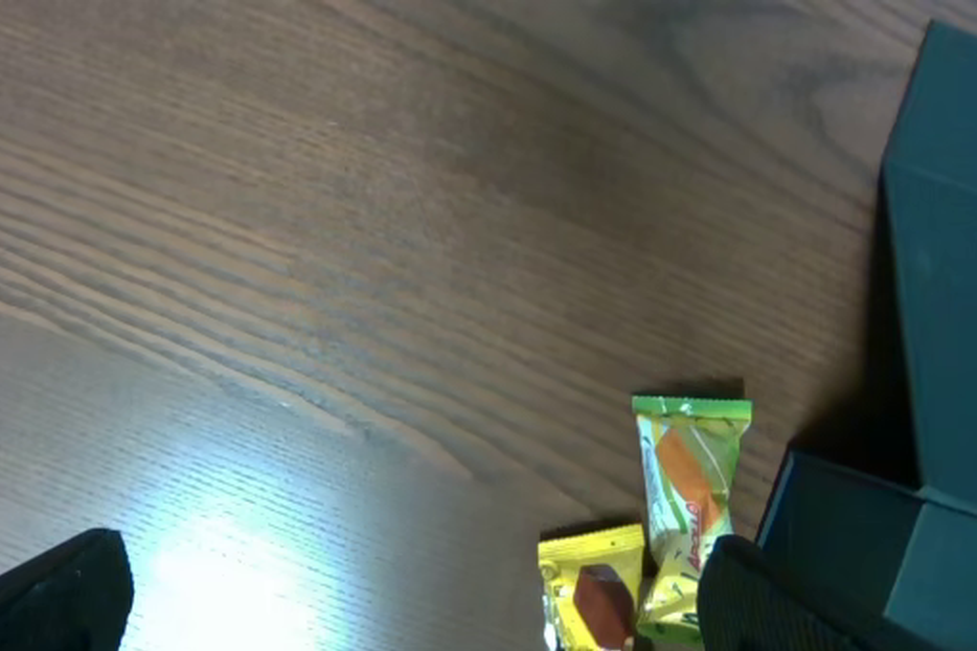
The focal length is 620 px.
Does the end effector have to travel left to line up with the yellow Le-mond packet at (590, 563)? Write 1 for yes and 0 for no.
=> 0
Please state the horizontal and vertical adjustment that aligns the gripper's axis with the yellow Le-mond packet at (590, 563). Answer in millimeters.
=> 91 mm to the right / 164 mm down
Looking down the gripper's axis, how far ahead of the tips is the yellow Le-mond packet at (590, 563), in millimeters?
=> 162 mm
